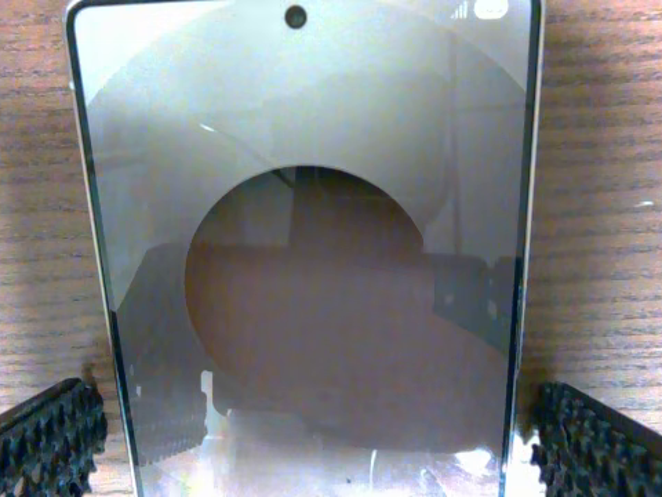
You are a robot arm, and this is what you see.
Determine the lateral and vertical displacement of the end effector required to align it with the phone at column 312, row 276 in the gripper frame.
Translate 2 millimetres to the left and 31 millimetres up.
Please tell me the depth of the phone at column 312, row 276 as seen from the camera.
Close to 83 millimetres.
